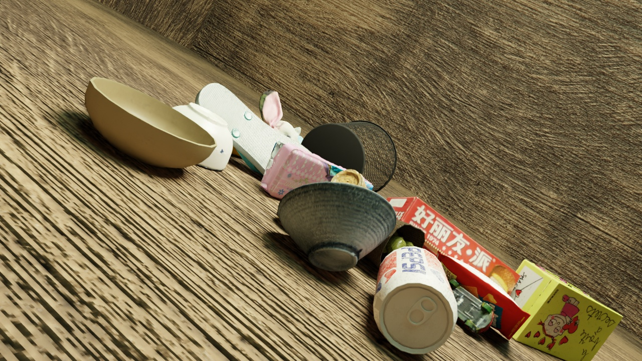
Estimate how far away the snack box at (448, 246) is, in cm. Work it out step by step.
Opposite edges: (389, 197), (511, 289)
Physical span: about 26.1 cm
Apparent span = sqrt((511 - 389)^2 + (289 - 197)^2) = 153 px
Focal length: about 460 px
Depth = focal length * physical span / apparent span = 460 * 26.1 / 153 = 78.5 cm
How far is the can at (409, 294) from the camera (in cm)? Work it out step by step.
Opposite edges: (415, 246), (415, 354)
Physical span: about 11.2 cm
Apparent span = 354 - 246 = 108 px
Depth = focal length * physical span / apparent span = 460 * 11.2 / 108 = 47.7 cm
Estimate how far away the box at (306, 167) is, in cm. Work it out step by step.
Opposite edges: (276, 143), (343, 170)
Physical span: about 11.9 cm
Apparent span = sqrt((343 - 276)^2 + (170 - 143)^2) = 72 px
Depth = focal length * physical span / apparent span = 460 * 11.9 / 72 = 76.0 cm
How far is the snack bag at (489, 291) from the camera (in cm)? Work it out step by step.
Opposite edges: (439, 253), (519, 328)
Physical span: about 16.4 cm
Apparent span = sqrt((519 - 439)^2 + (328 - 253)^2) = 110 px
Depth = focal length * physical span / apparent span = 460 * 16.4 / 110 = 68.6 cm
